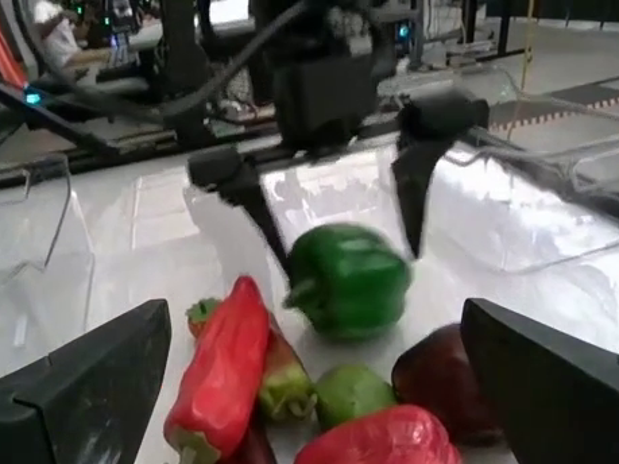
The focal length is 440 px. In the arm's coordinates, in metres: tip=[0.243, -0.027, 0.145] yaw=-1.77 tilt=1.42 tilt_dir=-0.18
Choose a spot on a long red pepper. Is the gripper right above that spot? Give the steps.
Long red pepper: at (221, 367)
Spot straight below the gripper: below the image
Offset right in the image ≈ -0.052 m
Offset up in the image ≈ 0.084 m
Image right, in the arm's axes = (cos(yaw), sin(yaw)) = (cos(-1.77), sin(-1.77)) = (-0.198, -0.980)
Image up, in the arm's axes = (-sin(yaw), cos(yaw)) = (0.980, -0.198)
Move = offset right × image right + offset up × image up = -0.052 × (-0.198, -0.980) + 0.084 × (0.980, -0.198) = (0.093, 0.034) m
Target = tip + move = (0.243, -0.027) + (0.093, 0.034) = (0.336, 0.007) m
Length of the move = √(0.093² + 0.034²) = 0.099 m
Lined up (within 0.02 m)? 0.099 ≥ 0.02, so no
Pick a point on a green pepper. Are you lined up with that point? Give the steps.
Green pepper: at (348, 281)
Spot straight below the gripper: below the image
Offset right in the image ≈ 0.025 m
Offset up in the image ≈ 0.146 m
Image right, in the arm's axes = (cos(yaw), sin(yaw)) = (cos(-1.77), sin(-1.77)) = (-0.198, -0.980)
Image up, in the arm's axes = (-sin(yaw), cos(yaw)) = (0.980, -0.198)
Move = offset right × image right + offset up × image up = 0.025 × (-0.198, -0.980) + 0.146 × (0.980, -0.198) = (0.138, -0.053) m
Target = tip + move = (0.243, -0.027) + (0.138, -0.053) = (0.381, -0.080) m
Length of the move = √(0.138² + (-0.053)²) = 0.148 m
Lined up (within 0.02 m)? 0.148 ≥ 0.02, so no
